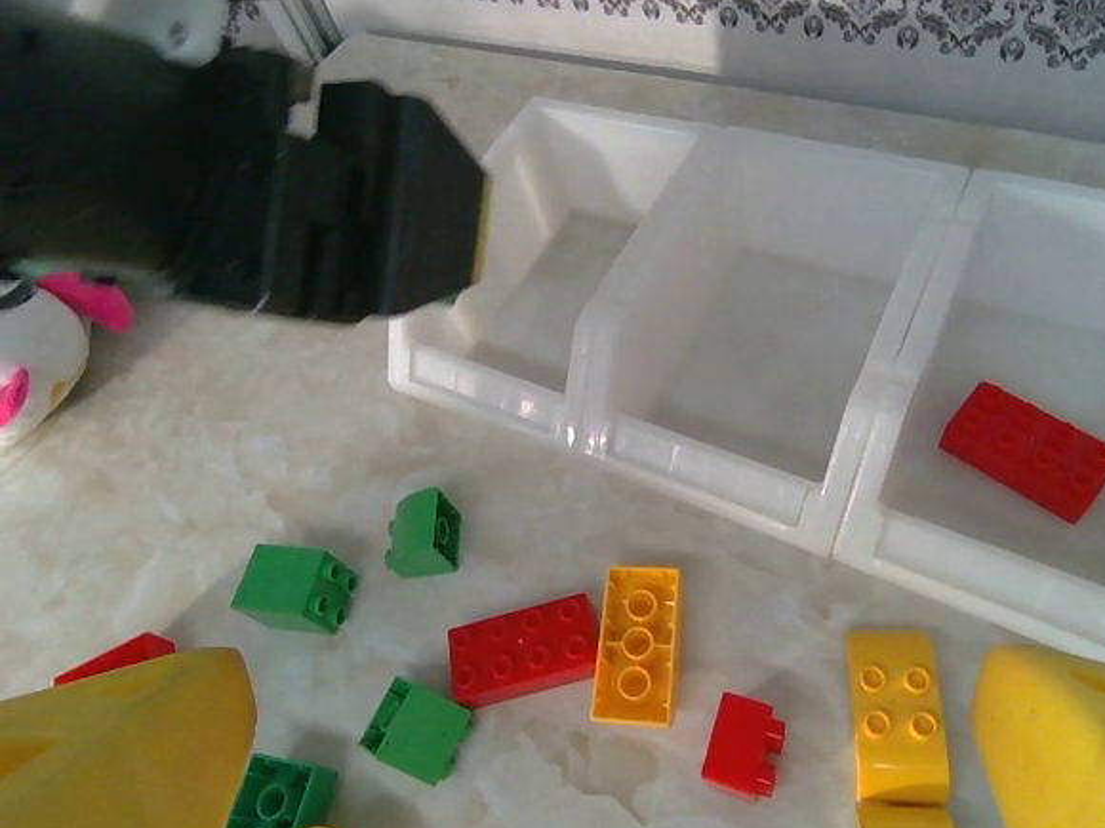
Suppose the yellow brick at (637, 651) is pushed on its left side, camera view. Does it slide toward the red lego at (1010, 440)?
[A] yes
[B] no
[A] yes
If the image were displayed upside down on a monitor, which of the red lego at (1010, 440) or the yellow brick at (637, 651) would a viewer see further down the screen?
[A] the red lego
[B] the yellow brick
[A] the red lego
